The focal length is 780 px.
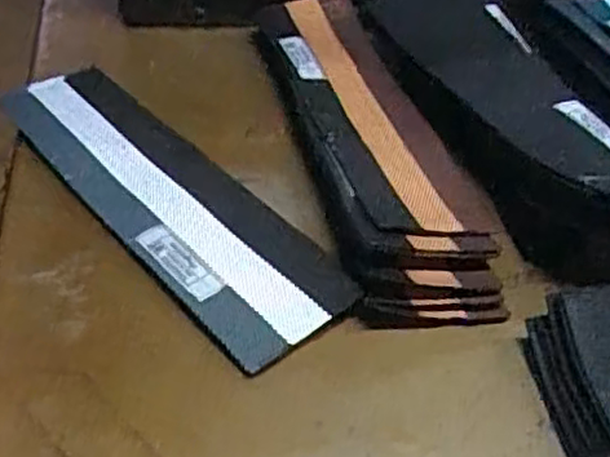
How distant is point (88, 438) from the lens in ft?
1.12

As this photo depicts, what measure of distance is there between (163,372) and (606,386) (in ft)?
0.66

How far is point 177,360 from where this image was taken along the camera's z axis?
0.38 meters

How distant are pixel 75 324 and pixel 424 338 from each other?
17.2cm

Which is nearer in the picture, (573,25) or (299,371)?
(299,371)

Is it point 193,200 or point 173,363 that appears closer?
point 173,363

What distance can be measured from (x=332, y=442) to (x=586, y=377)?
0.12 metres

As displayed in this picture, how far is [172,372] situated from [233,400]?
34 millimetres

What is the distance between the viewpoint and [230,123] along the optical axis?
63.2 cm

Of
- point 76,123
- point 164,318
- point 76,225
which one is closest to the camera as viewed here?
point 164,318

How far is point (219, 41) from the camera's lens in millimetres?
619

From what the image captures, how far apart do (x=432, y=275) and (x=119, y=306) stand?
160 millimetres

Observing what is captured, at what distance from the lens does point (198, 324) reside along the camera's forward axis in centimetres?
38.8

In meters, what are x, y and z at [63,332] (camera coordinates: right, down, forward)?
(-0.117, 0.051, 0.384)

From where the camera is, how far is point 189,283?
1.322 ft

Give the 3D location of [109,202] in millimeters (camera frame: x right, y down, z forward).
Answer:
(-115, -16, 460)

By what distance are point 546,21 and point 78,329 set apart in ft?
1.43

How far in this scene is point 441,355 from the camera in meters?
0.38

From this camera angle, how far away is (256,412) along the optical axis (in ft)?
1.15

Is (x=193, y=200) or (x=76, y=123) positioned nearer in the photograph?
(x=193, y=200)

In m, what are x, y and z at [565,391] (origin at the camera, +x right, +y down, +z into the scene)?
(0.119, 0.074, 0.356)

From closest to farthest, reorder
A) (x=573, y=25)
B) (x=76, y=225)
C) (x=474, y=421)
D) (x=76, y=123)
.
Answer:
(x=474, y=421)
(x=76, y=225)
(x=76, y=123)
(x=573, y=25)

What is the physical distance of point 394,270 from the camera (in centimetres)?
40.1
